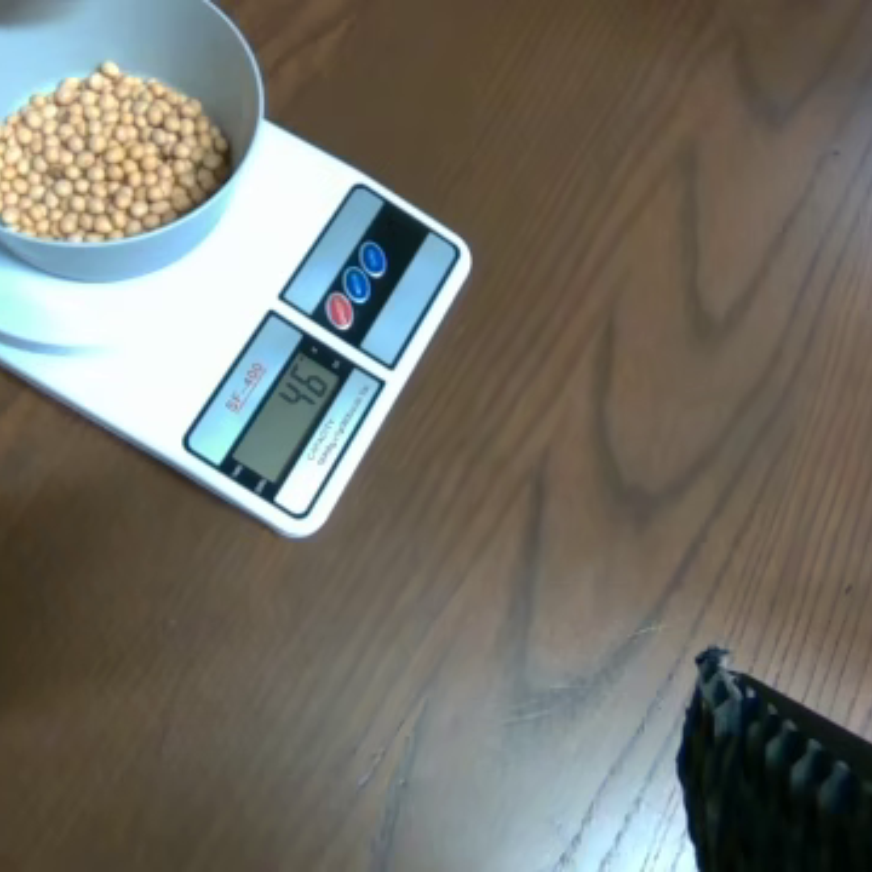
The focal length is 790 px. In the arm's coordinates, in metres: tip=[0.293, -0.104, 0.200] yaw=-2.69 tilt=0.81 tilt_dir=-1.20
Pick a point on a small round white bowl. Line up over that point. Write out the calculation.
Small round white bowl: at (202, 59)
Going straight down, the gripper lands at: (271, 722)
Gap right in the image ~ -0.038 m
Gap up in the image ~ 0.243 m
Image right, in the arm's axes = (cos(yaw), sin(yaw)) = (cos(-2.69), sin(-2.69)) = (-0.900, -0.436)
Image up, in the arm's axes = (-sin(yaw), cos(yaw)) = (0.436, -0.900)
Move = gap right * image right + gap up * image up = -0.038 * (-0.900, -0.436) + 0.243 * (0.436, -0.900) = (0.140, -0.202) m
Target = tip + move = (0.293, -0.104) + (0.140, -0.202) = (0.433, -0.306) m
Distance to move = sqrt(0.140**2 + (-0.202)**2) = 0.246 m
Lined up already (within 0.02 m)? 0.246 >= 0.02, so no
